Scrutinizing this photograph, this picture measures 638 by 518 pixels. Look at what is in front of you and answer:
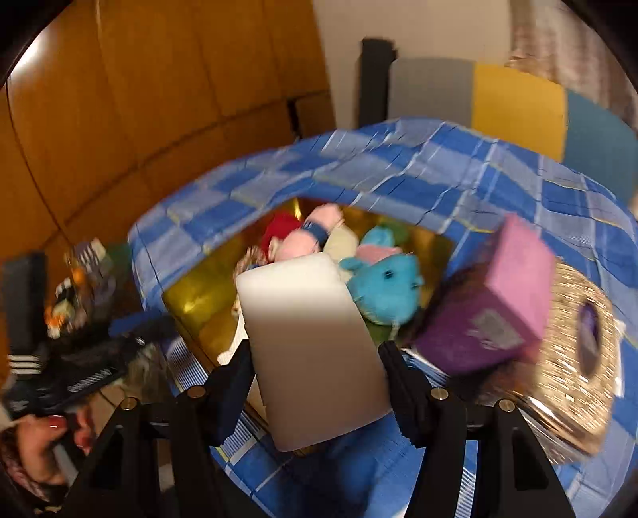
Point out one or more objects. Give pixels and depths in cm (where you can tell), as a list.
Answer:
- white foam block (303, 319): 11.8 cm
- purple box (491, 315): 12.3 cm
- gold glittery box (578, 347)

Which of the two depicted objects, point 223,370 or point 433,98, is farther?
point 433,98

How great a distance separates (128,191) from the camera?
0.654m

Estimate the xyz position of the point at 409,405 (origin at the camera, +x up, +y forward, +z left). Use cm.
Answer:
(-4.4, 7.3, -3.2)

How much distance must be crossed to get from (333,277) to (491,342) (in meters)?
0.119

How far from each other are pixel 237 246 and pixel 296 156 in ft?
1.643

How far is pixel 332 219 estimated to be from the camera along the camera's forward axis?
0.344 m

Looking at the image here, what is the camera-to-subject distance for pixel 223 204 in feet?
1.832

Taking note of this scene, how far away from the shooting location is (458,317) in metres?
0.148

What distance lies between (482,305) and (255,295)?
134 millimetres

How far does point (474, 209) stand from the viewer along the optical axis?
1.203ft

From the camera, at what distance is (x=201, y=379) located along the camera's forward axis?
0.814 feet

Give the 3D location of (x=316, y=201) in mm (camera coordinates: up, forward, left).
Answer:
(125, 381, 2)

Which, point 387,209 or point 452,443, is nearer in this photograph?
point 452,443

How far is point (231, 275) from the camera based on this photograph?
358mm

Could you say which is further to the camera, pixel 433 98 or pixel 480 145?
pixel 433 98

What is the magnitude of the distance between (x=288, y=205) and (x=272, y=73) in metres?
1.002

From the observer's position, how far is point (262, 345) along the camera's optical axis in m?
0.110
